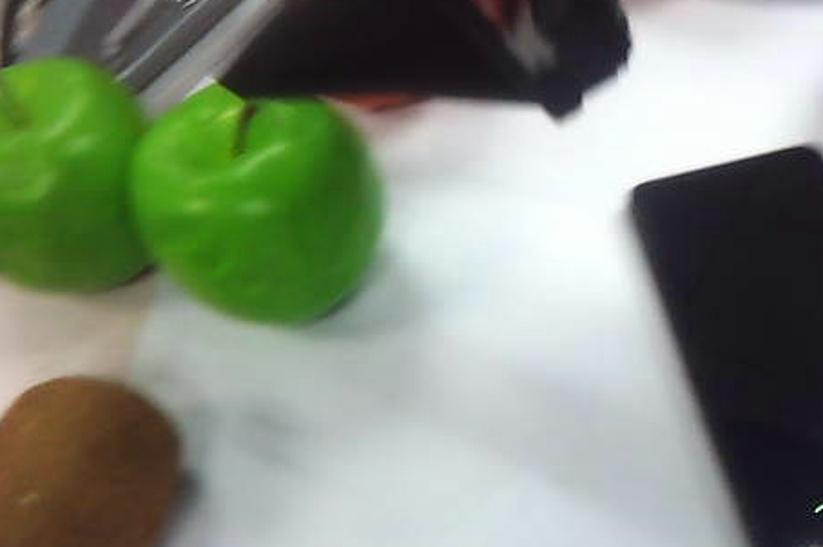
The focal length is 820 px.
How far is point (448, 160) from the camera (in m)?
0.344
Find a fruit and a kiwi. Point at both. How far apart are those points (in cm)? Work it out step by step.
Fruit: at (38, 138), depth ~ 26.5 cm
Kiwi: at (55, 506), depth ~ 22.7 cm
Difference in the image plane ~ 11.6 cm
Depth difference = 26.5 - 22.7 = 3.8 cm
Straight-line distance = sqrt(difference in the image plane**2 + depth difference**2) = sqrt(11.6**2 + 3.8**2) = 12.2 cm
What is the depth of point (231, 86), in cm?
19.3
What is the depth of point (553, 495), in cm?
27.2
